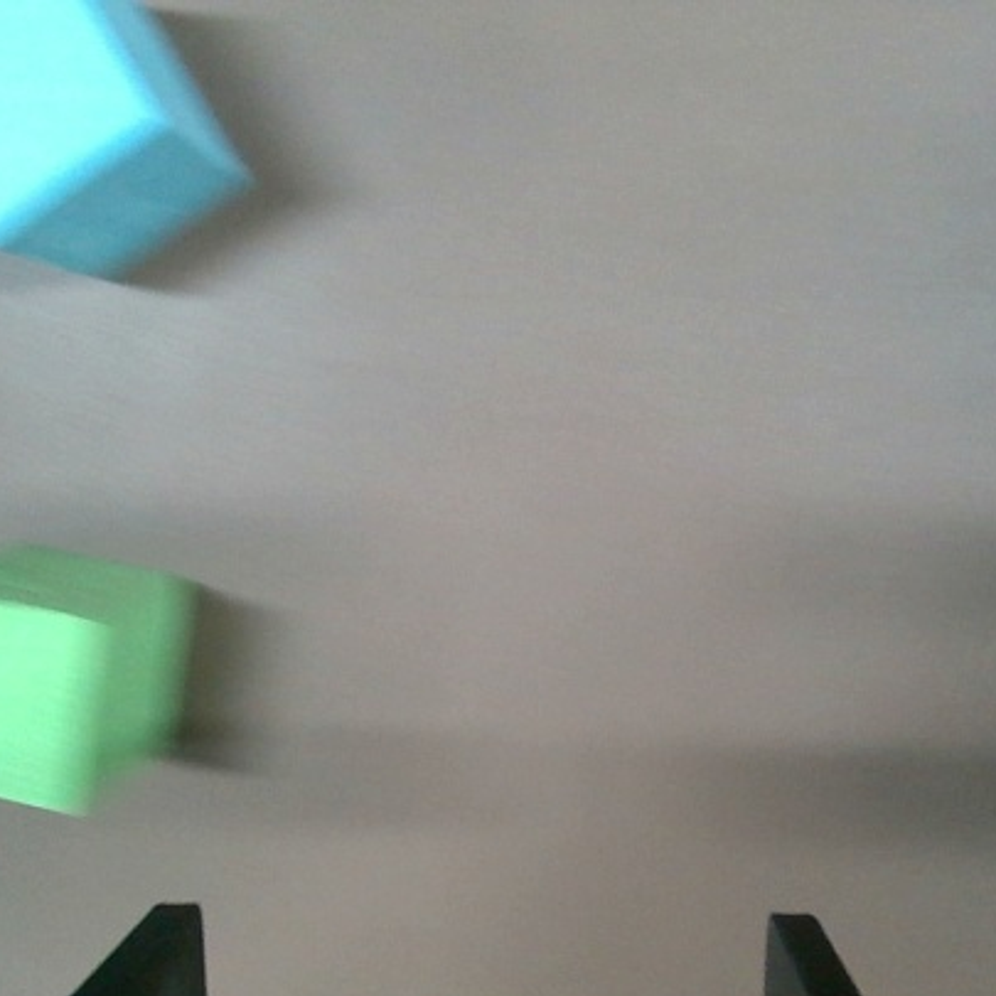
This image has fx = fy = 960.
Query: quick one: in the image, would the green block seen at (20, 679) go down or up to get to the blue block seen at (35, 126)?
Result: up
Query: Horizontally in the image, which side of the green block seen at (20, 679) is the gripper on?
Result: right
Query: left or right: gripper position relative to the blue block seen at (35, 126) in the image?
Result: right
